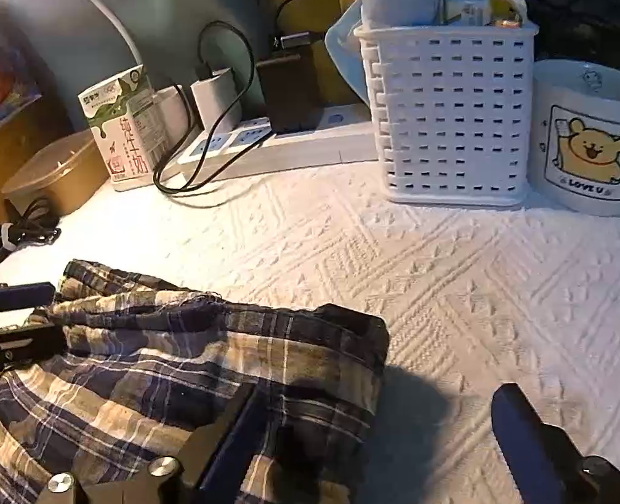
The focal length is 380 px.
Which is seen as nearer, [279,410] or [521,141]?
[279,410]

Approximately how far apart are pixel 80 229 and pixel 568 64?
450 mm

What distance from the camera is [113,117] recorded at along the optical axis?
318mm

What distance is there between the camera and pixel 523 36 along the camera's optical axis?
5.75 inches

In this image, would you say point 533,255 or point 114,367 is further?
point 533,255

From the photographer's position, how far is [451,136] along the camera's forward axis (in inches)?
7.78

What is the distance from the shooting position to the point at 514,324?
0.151 meters

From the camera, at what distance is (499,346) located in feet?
0.476

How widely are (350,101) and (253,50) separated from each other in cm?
9.8

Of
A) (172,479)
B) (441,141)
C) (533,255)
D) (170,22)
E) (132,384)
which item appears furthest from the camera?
(170,22)

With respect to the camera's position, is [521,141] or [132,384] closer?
[132,384]

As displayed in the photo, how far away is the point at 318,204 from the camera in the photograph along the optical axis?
0.260m

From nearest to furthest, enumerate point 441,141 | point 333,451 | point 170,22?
point 333,451 → point 441,141 → point 170,22

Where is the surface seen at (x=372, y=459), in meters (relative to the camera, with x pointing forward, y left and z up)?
(0.125, -0.021, -0.077)

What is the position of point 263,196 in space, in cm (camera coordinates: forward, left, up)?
(28.7, 3.6, 4.3)

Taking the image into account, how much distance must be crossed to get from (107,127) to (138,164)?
53mm

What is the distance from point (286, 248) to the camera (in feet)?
0.760

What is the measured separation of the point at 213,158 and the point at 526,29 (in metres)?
0.251

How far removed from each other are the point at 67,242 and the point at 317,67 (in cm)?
28.5

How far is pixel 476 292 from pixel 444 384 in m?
0.054

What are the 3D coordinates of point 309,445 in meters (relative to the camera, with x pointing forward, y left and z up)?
(0.105, 0.002, -0.059)

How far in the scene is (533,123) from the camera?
0.620 ft

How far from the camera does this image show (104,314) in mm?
168
